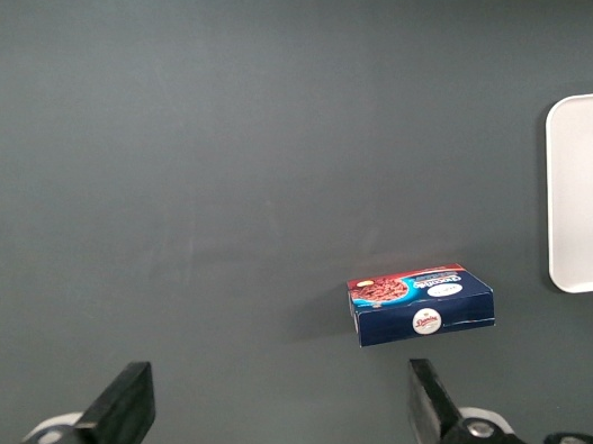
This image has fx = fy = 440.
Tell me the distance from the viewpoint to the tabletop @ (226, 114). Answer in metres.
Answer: about 0.576 m
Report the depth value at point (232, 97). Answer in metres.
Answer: about 0.573 m
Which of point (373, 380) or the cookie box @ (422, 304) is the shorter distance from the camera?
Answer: the cookie box @ (422, 304)
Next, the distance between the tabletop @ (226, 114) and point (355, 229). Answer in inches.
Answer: about 9.1 in
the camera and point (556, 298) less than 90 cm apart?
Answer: yes
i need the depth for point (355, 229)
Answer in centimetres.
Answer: about 59.4 cm
